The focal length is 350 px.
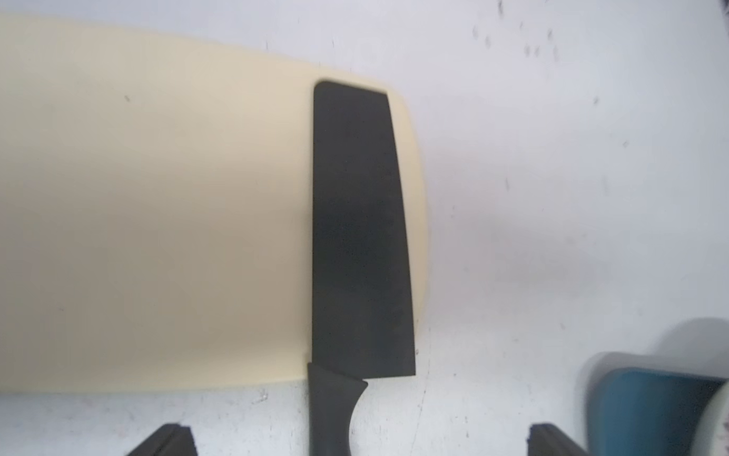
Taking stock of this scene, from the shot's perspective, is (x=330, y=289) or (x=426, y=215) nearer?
(x=330, y=289)

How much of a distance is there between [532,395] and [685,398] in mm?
139

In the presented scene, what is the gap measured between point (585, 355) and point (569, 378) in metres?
0.023

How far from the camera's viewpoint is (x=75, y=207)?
17.8 cm

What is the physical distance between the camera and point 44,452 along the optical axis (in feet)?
0.509

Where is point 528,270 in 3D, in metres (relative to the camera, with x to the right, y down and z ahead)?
(0.122, 0.029, 0.290)

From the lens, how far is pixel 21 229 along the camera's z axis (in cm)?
16.6

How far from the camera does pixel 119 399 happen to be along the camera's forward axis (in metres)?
0.171

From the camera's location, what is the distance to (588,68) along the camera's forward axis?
0.379 m

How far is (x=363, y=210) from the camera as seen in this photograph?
0.245 metres

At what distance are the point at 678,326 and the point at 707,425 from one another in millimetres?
79

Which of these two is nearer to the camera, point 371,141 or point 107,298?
point 107,298

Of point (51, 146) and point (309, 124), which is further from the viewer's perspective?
point (309, 124)

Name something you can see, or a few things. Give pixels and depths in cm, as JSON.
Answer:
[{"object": "knife", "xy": [356, 222], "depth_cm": 24.1}]

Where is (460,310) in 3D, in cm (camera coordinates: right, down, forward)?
(6.4, 5.3, 25.9)

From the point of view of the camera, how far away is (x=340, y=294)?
0.226 meters

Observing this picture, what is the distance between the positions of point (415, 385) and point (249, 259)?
12.8cm

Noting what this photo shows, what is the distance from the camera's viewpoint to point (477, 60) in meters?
0.324
